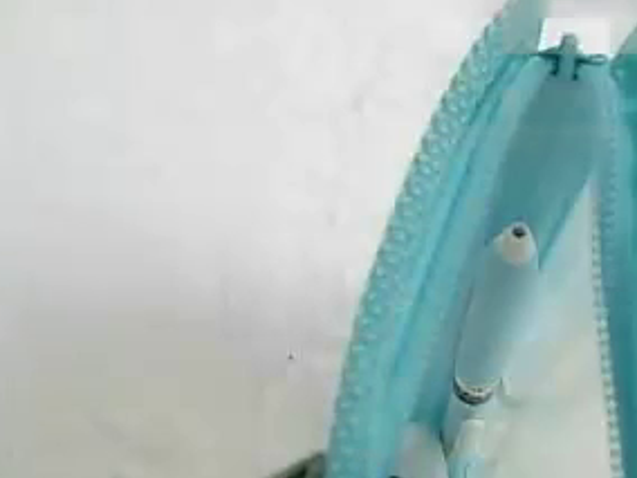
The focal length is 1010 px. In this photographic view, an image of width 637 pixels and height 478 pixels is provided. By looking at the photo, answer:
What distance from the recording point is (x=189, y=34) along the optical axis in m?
0.403

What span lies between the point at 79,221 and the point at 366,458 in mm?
273

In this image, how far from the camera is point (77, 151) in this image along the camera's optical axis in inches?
15.21

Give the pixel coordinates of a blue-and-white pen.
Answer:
[483, 337]

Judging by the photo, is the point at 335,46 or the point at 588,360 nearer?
the point at 588,360

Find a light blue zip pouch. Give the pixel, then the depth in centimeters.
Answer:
[575, 292], 33.1 centimeters

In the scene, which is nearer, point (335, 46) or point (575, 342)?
point (575, 342)

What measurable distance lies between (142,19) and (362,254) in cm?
13.8

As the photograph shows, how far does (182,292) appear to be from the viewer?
0.354 m

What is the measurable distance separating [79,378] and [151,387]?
2.5 centimetres

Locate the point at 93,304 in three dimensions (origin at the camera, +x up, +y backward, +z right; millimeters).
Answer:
(-23, -357, -78)

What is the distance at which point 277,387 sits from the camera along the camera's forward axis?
33.3 centimetres

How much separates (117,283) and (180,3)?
0.397 ft

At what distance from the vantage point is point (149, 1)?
1.354 ft

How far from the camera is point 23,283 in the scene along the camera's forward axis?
0.365 m

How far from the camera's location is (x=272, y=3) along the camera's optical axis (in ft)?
1.324

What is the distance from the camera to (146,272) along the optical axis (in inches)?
14.14

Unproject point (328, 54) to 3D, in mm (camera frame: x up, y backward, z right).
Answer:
(70, -389, 4)

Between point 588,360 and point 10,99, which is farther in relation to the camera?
point 10,99
